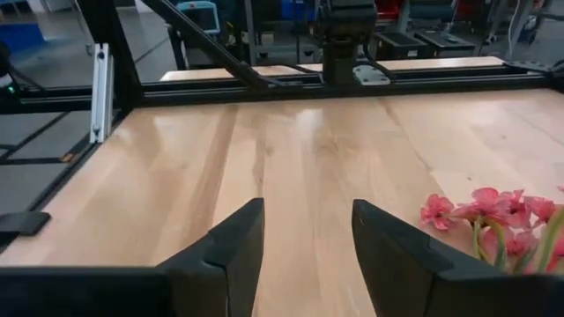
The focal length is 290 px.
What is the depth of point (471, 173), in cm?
31.4
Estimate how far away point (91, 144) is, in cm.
39.5
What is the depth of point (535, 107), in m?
0.430
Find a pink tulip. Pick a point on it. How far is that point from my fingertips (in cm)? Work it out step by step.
Where the fingertips would meet: at (310, 208), depth ≈ 10.9 cm
Pink tulip: at (437, 208), depth ≈ 25.5 cm
Forward = object depth - fingertip depth = 25.5 - 10.9 = 14.6 cm
Right of the fingertips ≈ 12.9 cm
Down from the fingertips ≈ 2.5 cm
Distance = √(forward² + right² + down²) = √(14.6² + 12.9² + 2.5²) = 19.6 cm
